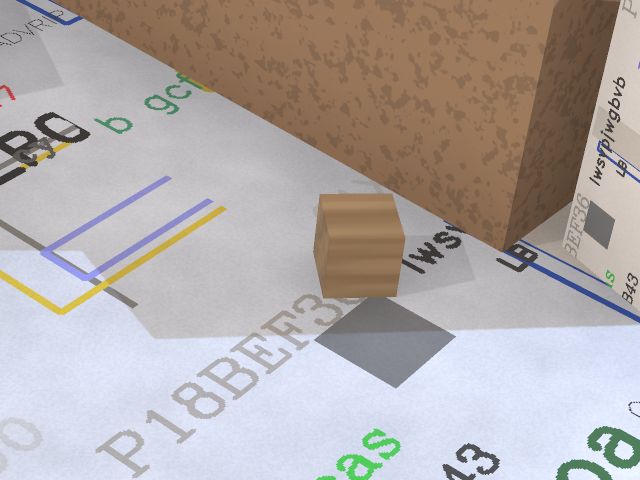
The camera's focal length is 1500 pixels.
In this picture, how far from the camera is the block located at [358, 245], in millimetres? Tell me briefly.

About 388 millimetres.

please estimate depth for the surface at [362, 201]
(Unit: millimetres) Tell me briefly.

The depth is 400 millimetres.

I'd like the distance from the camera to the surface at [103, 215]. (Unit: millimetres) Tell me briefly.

418 millimetres or so.

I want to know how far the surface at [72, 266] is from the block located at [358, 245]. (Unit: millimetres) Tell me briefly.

Roughly 77 millimetres in a straight line.

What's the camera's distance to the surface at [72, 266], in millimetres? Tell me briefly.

The depth is 399 millimetres.

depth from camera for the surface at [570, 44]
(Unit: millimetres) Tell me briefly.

Estimated at 392 millimetres.

